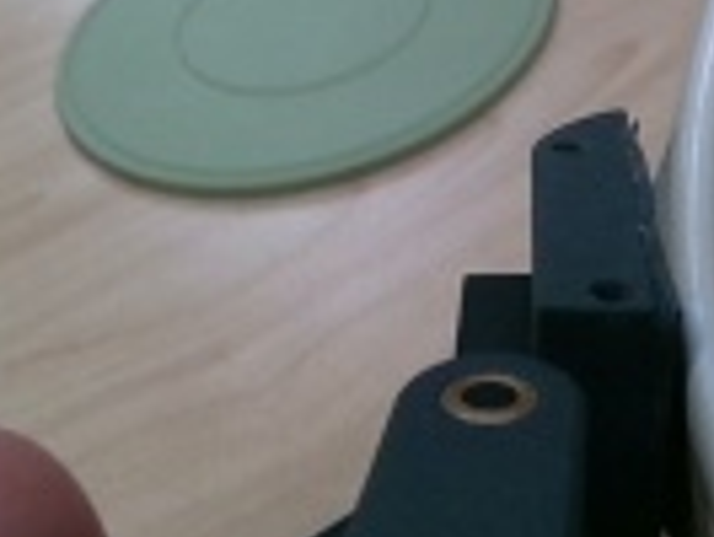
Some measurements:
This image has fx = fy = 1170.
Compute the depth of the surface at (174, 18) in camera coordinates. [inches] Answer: 15.4 in
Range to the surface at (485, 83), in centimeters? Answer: 33.3 cm
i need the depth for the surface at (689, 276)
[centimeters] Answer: 8.1 cm
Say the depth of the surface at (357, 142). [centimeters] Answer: 33.0 cm
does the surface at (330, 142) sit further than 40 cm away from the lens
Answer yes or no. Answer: No
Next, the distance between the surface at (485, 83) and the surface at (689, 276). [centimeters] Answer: 25.8 cm
